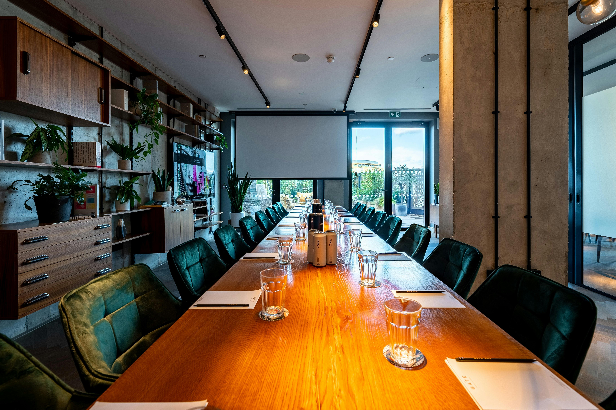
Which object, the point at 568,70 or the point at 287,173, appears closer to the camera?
the point at 568,70

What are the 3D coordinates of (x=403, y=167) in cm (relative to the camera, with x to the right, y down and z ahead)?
(264, -104, 798)

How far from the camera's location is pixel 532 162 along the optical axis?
2.63 metres

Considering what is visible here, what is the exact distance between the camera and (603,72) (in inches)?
131

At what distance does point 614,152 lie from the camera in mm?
3151

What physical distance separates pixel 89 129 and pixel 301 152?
187 inches

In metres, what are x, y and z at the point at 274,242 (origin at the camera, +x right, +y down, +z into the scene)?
(-0.27, 0.30, 2.38)

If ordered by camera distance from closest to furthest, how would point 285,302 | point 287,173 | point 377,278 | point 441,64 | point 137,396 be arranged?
point 137,396
point 285,302
point 377,278
point 441,64
point 287,173

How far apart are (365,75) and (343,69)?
1.61 ft

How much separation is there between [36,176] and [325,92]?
4.73m

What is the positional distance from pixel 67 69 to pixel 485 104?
377 centimetres

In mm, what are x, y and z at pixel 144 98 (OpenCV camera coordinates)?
(-2141, -1399, 3823)

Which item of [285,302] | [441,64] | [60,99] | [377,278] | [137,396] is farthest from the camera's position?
[441,64]

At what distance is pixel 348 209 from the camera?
811 centimetres

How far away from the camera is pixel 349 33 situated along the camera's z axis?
142 inches

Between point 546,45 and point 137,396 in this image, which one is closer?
point 137,396

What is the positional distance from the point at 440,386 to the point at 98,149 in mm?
3638

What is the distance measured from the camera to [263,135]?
7.39 metres

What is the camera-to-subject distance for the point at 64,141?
274cm

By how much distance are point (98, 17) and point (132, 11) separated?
46cm

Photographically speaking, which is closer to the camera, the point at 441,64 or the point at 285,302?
the point at 285,302

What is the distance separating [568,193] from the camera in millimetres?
2963

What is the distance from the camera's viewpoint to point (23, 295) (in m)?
2.12
